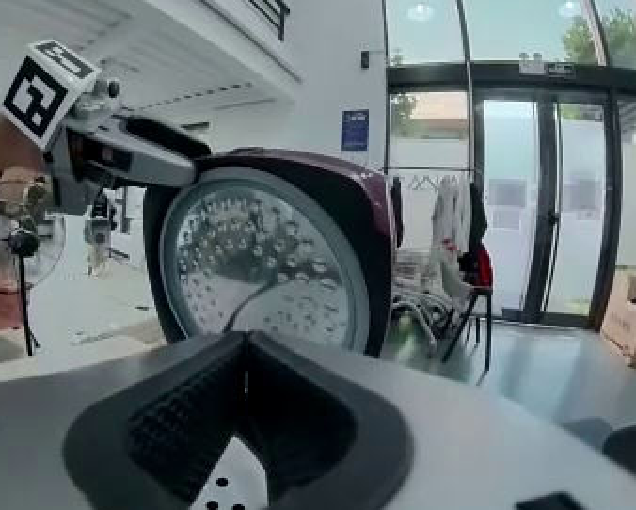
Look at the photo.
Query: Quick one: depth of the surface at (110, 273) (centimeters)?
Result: I'd say 361.7 cm.
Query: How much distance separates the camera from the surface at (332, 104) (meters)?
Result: 2.980 m from the camera.
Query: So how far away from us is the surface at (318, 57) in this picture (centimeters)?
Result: Estimated at 291.5 cm.
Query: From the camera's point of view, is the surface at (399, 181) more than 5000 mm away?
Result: nope
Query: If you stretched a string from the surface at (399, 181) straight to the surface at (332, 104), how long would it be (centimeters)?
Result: Around 117.1 cm.
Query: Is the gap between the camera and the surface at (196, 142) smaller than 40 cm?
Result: yep
